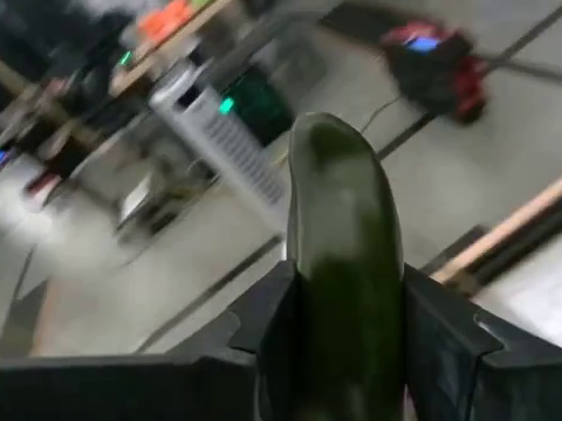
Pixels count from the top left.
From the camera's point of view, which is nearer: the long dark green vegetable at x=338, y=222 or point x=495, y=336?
Comparing how far the long dark green vegetable at x=338, y=222 and point x=495, y=336 are from the camera, the nearer is point x=495, y=336.
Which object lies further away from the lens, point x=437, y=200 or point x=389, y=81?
Seen from the camera, of point x=437, y=200 and point x=389, y=81 the further one is point x=389, y=81.
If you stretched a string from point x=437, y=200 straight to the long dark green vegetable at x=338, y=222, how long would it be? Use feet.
distance from point x=437, y=200 to the long dark green vegetable at x=338, y=222 is roughly 5.1 ft
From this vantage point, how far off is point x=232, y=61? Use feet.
The estimated depth of point x=232, y=61 from the camera is 8.3 ft.
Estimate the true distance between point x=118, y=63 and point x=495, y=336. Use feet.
The 3D distance between point x=118, y=63 and point x=495, y=336 comes to 9.5 ft.
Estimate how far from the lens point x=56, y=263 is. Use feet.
The depth at point x=56, y=263 is 10.8 ft.
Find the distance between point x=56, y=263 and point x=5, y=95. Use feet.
The distance of point x=56, y=263 from point x=5, y=95 is about 5.0 ft.
